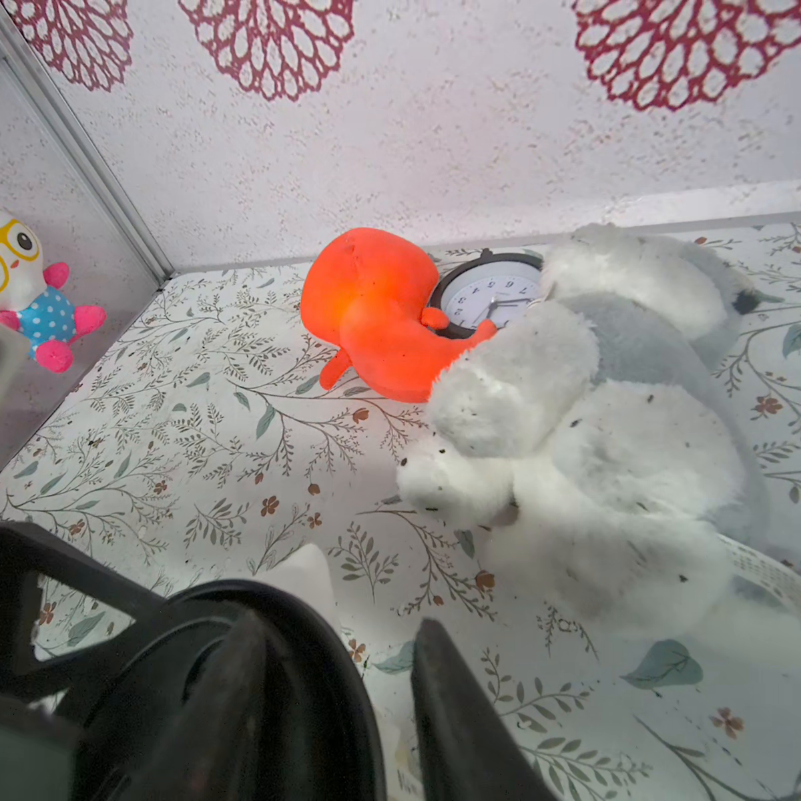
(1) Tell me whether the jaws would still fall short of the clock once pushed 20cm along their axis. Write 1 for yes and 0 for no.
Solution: 1
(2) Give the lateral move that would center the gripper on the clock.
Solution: Should be 13.2cm right.
